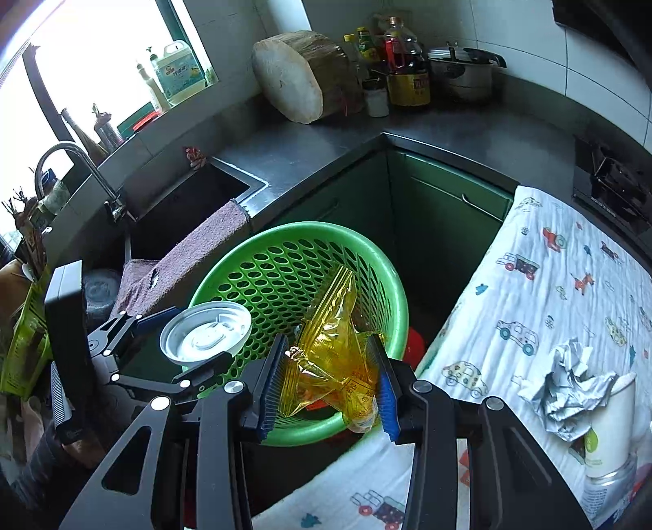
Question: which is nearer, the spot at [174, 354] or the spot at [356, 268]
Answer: spot at [174, 354]

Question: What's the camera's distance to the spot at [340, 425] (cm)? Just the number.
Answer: 17.9

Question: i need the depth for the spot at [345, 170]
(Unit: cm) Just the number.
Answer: 50.6

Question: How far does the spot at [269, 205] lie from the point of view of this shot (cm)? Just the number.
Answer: 43.1

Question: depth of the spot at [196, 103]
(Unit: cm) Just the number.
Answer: 59.6

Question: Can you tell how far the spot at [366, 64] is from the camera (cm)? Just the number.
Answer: 52.1

